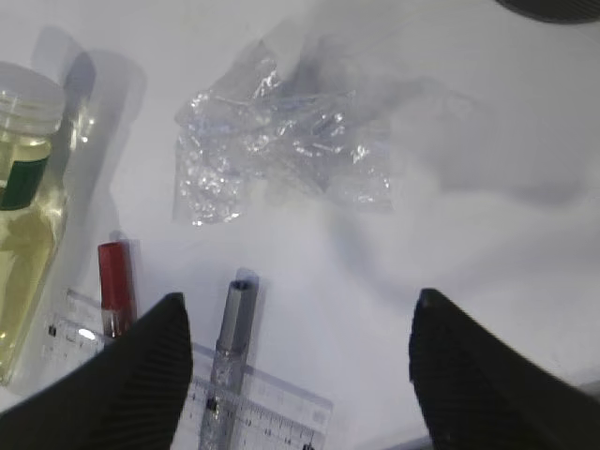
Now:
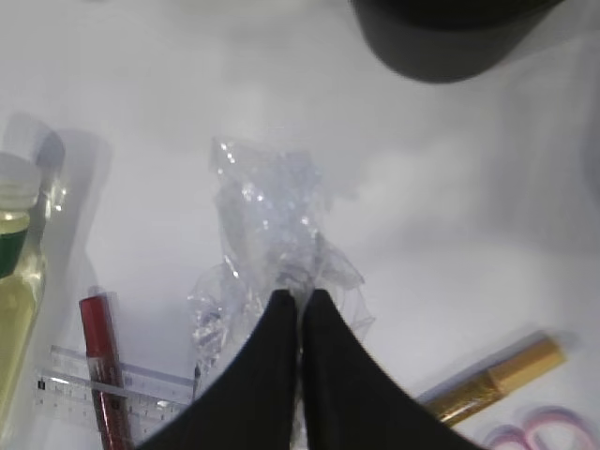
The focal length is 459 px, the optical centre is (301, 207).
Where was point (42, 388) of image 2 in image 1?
[53, 335]
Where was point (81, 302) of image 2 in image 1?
[100, 247]
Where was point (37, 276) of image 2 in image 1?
[58, 212]
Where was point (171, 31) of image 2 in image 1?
out of view
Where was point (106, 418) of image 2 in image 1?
hidden
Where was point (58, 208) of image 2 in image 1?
[84, 139]
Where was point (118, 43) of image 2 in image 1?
out of view
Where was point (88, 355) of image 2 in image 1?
[103, 307]
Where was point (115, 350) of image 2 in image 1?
[133, 303]
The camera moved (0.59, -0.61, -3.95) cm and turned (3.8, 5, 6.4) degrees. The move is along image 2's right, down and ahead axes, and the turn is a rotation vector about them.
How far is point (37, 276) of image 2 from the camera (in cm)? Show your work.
Match in image 1: (58, 212)
Lens distortion: small
Without the rotation = (58, 212) rotated by (-3.8, -5, -6.4) degrees = (7, 275)
Shift in x = 7 - 37 = -30 px
Pixels from centre = 7 - 301 = -294 px
Depth = (focal length * move right - pixels from centre * move ahead) / shift = (459 * 0.59 - (-294) * (-3.95)) / (-30) = (270.81 - 1161.3) / (-30) = -890.49 / (-30) = 29.7 cm
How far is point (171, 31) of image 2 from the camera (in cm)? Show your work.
Match in image 1: out of view, so can't triangulate
Estimated depth ~ 24.2 cm
